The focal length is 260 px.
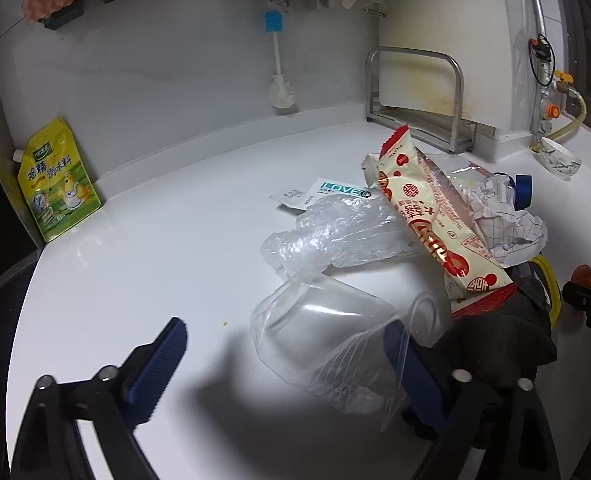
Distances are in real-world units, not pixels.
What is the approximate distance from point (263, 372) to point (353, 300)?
3.01 inches

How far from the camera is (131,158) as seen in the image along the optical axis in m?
0.341

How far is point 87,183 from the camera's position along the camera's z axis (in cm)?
30.4

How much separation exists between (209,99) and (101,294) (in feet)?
1.071

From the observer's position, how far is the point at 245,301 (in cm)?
18.0

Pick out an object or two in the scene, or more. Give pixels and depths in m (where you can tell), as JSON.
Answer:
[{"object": "dark cloth", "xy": [504, 333]}, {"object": "crumpled clear wrap", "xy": [327, 232]}, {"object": "red-and-cream snack wrapper", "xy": [432, 219], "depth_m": 0.125}, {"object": "clear plastic bag", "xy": [322, 345]}]

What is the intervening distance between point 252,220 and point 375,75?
0.416 meters

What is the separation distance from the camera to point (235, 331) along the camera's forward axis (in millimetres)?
161

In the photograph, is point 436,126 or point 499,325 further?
point 436,126

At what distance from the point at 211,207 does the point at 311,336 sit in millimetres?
193

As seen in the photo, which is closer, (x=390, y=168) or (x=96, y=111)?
(x=390, y=168)

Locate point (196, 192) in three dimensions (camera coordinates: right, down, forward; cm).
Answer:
(-12.8, -6.2, 31.4)

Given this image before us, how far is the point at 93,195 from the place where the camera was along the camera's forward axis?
315 millimetres

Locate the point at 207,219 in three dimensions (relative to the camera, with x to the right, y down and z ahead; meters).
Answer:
(-0.093, -0.022, 0.263)

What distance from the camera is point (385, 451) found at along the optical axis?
0.310 feet

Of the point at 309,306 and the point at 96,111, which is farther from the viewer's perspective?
the point at 96,111

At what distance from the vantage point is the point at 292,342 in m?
0.152

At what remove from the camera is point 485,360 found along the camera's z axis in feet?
0.297
